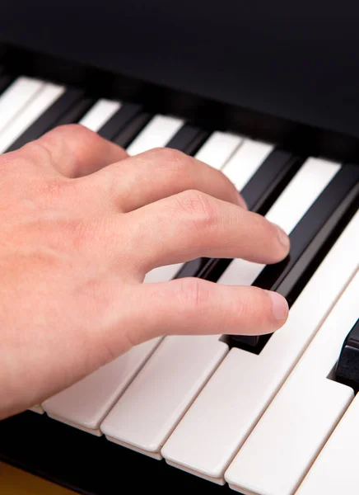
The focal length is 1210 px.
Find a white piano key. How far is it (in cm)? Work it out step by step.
Position in the image: (253, 370)
Edges: (198, 473), (339, 167)
Span in the image = √((339 − 198)² + (473 − 167)²) = 337 px
True span ≈ 12.1 cm
Distance = focal length × true span ÷ span in the image = 1210 × 12.1 ÷ 337 = 43.4 cm
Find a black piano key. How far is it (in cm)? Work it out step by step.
Position in the image: (254, 202)
Edges: (187, 276), (291, 154)
Span in the image = √((291 − 187)² + (276 − 154)²) = 160 px
True span ≈ 6.8 cm
Distance = focal length × true span ÷ span in the image = 1210 × 6.8 ÷ 160 = 51.4 cm
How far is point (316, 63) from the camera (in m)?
0.49
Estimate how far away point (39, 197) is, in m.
0.45
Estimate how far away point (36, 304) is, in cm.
41.1
